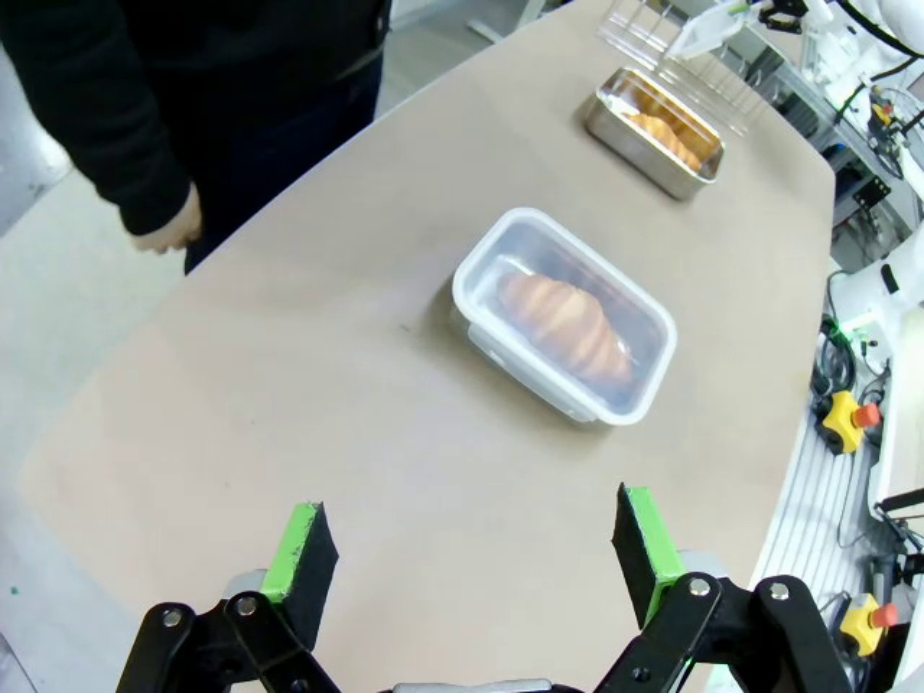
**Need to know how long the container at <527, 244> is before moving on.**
19.1 centimetres

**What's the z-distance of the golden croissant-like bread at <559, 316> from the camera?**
43.8 centimetres

